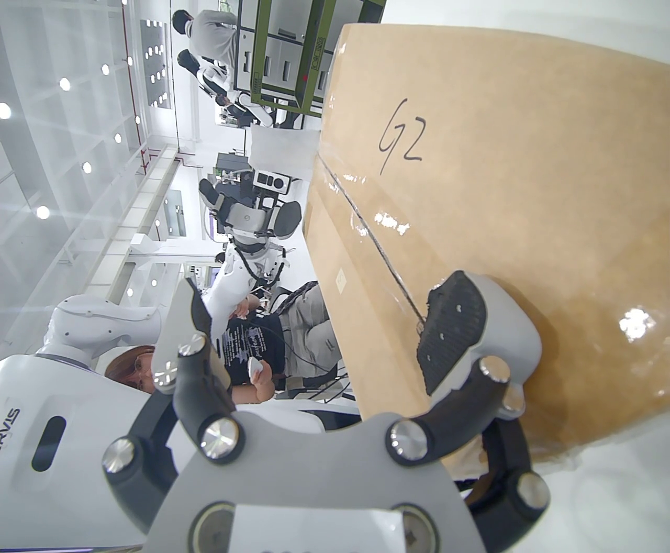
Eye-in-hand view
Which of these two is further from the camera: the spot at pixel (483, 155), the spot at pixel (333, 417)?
the spot at pixel (333, 417)
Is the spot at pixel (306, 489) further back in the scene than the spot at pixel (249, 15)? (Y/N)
N
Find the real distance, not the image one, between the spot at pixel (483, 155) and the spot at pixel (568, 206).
about 3.8 cm
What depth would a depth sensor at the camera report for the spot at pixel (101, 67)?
about 425.6 cm
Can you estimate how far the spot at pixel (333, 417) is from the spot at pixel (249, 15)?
about 210.6 cm
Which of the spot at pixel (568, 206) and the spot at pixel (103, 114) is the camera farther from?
the spot at pixel (103, 114)
